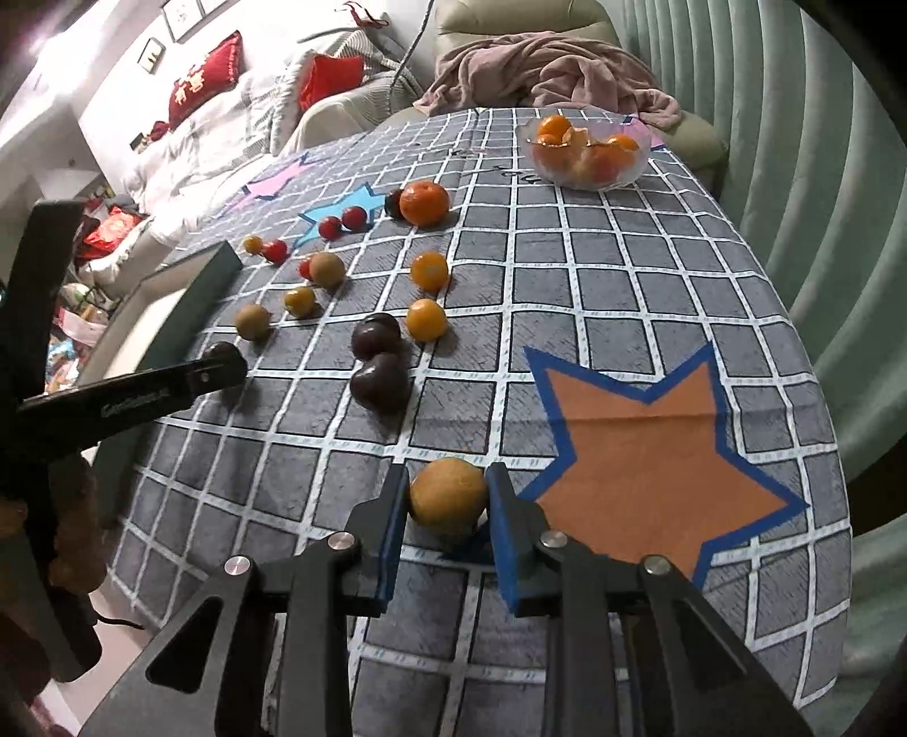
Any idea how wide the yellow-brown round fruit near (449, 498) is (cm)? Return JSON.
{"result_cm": 2.5}
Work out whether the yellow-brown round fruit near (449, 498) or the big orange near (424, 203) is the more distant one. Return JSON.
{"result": "big orange"}
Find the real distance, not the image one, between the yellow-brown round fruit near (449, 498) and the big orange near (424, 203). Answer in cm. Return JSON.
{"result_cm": 21.8}
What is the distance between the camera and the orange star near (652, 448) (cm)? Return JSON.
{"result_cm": 12.6}
